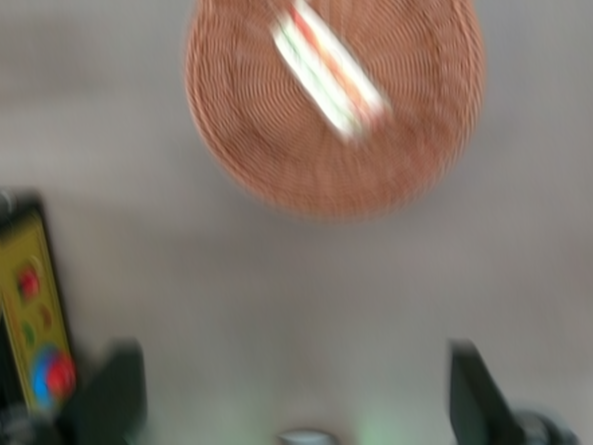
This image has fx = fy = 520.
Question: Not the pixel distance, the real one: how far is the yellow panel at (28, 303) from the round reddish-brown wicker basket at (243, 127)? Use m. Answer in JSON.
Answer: {"value_m": 0.307}

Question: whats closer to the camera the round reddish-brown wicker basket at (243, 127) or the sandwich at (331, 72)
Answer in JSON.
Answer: {"value": "sandwich"}

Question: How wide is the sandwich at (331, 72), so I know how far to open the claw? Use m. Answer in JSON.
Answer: {"value_m": 0.051}

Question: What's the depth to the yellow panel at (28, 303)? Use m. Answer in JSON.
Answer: {"value_m": 0.571}

